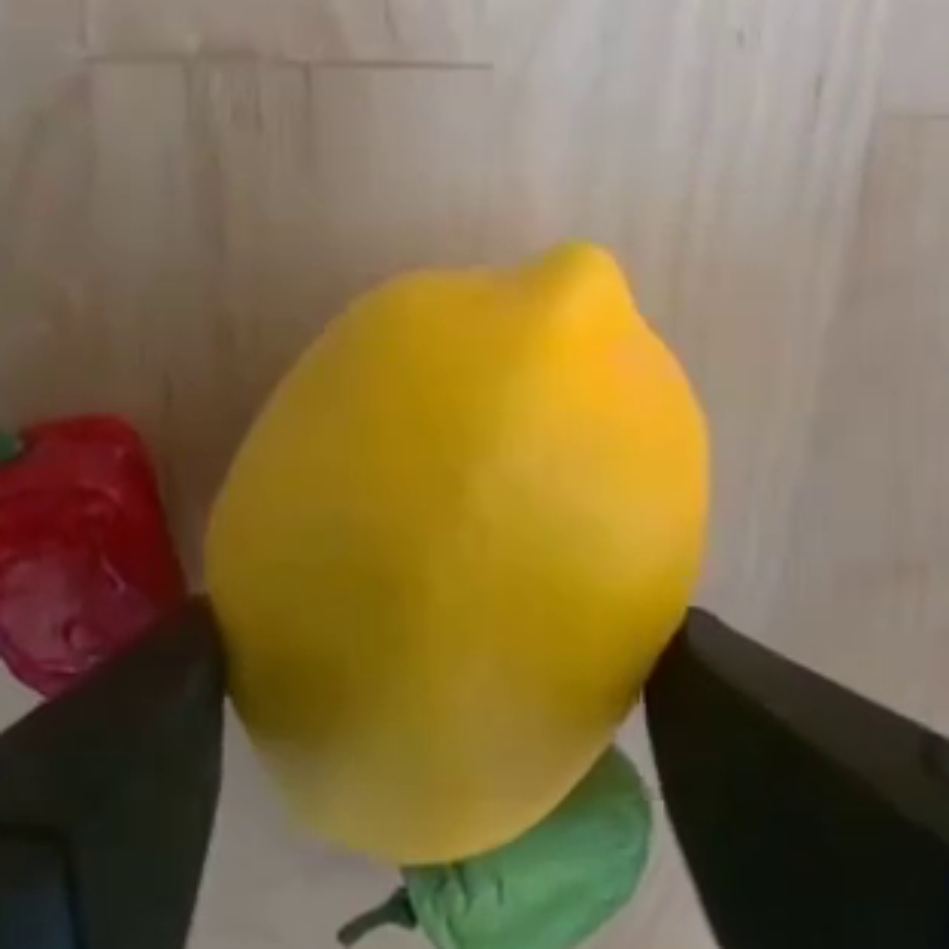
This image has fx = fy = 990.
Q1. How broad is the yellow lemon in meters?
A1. 0.049 m

